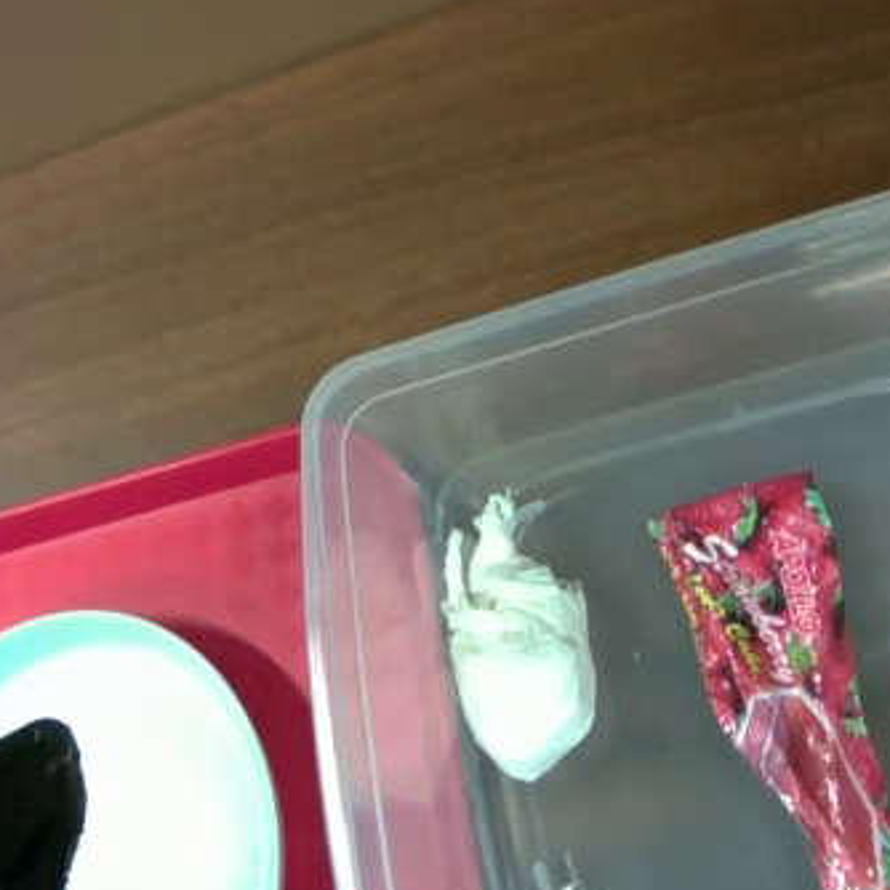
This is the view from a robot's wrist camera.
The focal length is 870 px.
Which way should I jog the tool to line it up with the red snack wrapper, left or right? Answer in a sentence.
Measured against the claw, the red snack wrapper lies right.
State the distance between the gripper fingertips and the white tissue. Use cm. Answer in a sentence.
The distance from the fingertips to the white tissue is 18.0 cm.
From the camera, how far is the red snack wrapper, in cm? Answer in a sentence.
In camera coordinates, the red snack wrapper has a depth of 28.2 cm.
